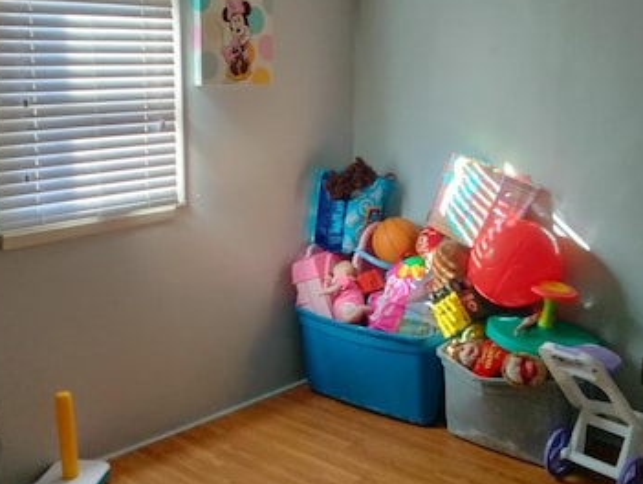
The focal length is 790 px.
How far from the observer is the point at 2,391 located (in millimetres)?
2770

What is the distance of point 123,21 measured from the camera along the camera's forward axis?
289 cm

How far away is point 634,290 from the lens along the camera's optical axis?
10.1 feet

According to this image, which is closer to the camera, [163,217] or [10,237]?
[10,237]

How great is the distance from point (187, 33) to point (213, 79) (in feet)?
0.69

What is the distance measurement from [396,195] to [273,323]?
2.79ft

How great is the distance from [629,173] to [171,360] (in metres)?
1.95

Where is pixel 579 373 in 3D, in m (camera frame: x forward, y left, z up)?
(2.81, -0.90, -0.45)

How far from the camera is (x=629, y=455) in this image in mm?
2763

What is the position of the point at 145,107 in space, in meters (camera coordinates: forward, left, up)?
(3.02, 0.68, 0.52)

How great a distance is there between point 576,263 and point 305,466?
52.5 inches

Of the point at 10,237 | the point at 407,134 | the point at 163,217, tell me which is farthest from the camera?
the point at 407,134

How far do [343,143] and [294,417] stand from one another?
134cm

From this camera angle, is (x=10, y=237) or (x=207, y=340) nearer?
(x=10, y=237)

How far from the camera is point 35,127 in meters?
2.70

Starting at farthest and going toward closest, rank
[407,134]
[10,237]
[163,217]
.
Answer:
[407,134] → [163,217] → [10,237]

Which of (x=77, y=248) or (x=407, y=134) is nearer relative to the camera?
(x=77, y=248)

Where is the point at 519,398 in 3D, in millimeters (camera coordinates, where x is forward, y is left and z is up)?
(3027, -739, -583)

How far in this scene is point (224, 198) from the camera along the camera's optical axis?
11.1 ft

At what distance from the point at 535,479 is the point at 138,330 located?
160cm

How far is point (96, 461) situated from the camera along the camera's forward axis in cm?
303

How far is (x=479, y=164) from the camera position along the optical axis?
3.41 m

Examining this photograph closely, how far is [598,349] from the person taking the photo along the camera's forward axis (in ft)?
9.65
